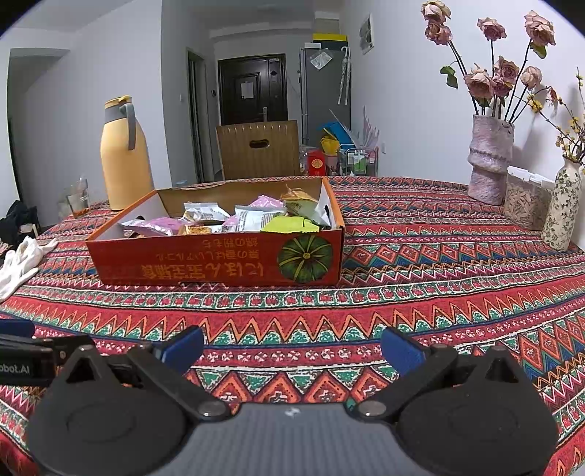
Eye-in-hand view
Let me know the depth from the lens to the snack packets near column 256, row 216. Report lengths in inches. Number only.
12.1
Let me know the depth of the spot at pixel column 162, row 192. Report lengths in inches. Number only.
18.7
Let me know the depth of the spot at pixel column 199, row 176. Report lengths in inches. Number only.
142.8
